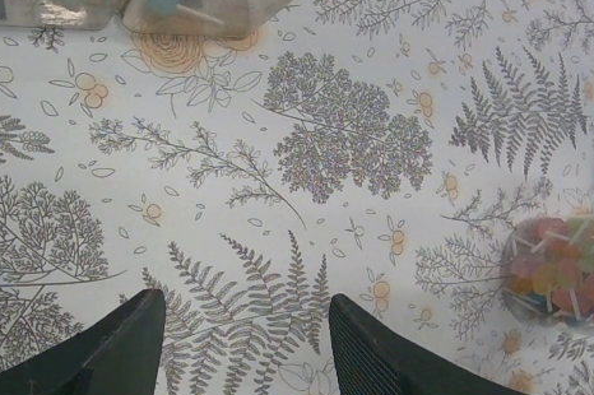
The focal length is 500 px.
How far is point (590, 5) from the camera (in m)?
0.412
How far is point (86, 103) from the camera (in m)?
0.247
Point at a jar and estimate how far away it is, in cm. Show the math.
Location: (584, 274)
Edges: (583, 217), (583, 334)
Span in pixels = 334 − 217 = 117 px
Physical span ≈ 8.3 cm
Distance from the camera = focal length × physical span / span in pixels = 500 × 8.3 / 117 = 35.5 cm
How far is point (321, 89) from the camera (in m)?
0.304
